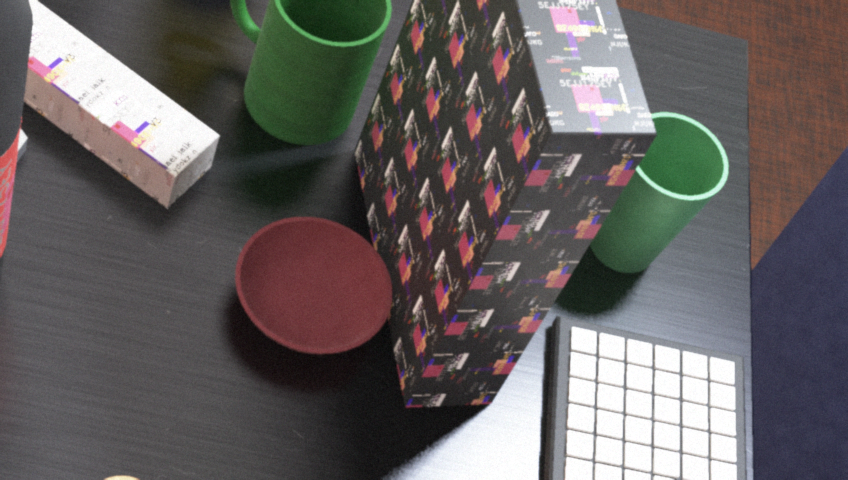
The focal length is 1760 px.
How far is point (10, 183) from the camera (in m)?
0.966
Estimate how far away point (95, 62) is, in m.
1.124
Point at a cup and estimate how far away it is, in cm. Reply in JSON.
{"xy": [657, 209], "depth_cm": 111.6}
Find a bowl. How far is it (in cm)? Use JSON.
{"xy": [313, 285], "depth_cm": 111.4}
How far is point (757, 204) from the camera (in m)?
2.523
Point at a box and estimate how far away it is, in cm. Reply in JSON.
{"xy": [493, 176], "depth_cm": 93.5}
